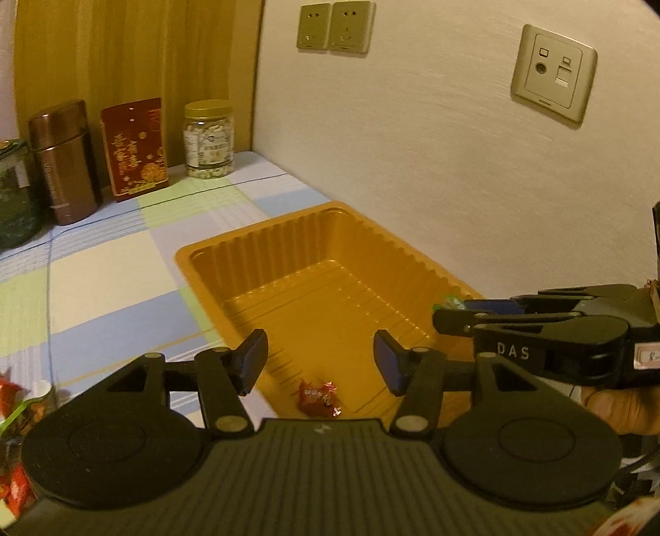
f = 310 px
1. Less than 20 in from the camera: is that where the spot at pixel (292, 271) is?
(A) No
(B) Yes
(B)
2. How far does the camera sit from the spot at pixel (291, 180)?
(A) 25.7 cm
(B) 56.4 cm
(B)
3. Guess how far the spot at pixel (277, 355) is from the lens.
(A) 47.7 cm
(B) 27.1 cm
(B)
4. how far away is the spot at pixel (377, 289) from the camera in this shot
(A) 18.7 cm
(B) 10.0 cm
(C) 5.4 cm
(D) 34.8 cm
(D)
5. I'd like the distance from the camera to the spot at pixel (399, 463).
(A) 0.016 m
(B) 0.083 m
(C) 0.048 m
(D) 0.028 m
(C)
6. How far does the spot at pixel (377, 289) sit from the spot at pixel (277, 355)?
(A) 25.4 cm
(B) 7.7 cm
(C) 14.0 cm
(C)
